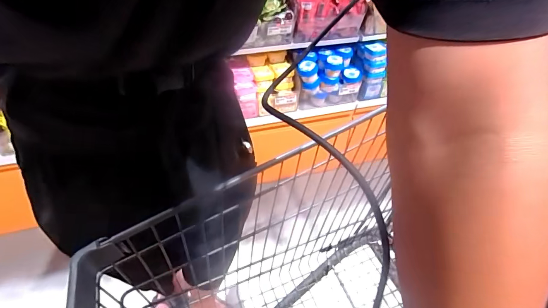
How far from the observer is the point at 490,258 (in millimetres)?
136

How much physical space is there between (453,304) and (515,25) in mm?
126

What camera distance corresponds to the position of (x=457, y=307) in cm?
15.0

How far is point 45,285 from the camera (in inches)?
44.02

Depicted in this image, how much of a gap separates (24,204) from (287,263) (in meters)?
1.175

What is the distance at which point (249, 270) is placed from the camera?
608mm

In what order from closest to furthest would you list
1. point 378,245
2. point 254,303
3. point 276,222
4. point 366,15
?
point 276,222 → point 254,303 → point 378,245 → point 366,15

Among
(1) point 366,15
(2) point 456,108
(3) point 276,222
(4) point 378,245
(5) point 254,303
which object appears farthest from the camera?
(1) point 366,15

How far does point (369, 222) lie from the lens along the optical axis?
28.81 inches

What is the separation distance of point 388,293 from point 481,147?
25.52 inches

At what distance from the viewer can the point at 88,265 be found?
0.380 meters

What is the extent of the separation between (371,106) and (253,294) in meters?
0.896

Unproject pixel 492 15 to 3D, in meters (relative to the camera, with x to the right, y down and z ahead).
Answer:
(0.085, -0.054, 0.123)

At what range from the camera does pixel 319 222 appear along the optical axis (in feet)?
2.029

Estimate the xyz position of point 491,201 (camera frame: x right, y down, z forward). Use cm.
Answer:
(9.2, 2.0, 13.3)

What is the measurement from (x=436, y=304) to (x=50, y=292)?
4.452ft

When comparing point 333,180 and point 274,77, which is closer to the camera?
point 333,180

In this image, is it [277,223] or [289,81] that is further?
[289,81]

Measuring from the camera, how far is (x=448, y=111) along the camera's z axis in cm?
14.3

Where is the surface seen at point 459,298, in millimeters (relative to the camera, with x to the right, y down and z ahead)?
(88, 68, 149)

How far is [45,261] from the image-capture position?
3.824 ft

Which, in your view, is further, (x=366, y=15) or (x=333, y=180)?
(x=366, y=15)

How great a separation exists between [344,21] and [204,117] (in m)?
0.798
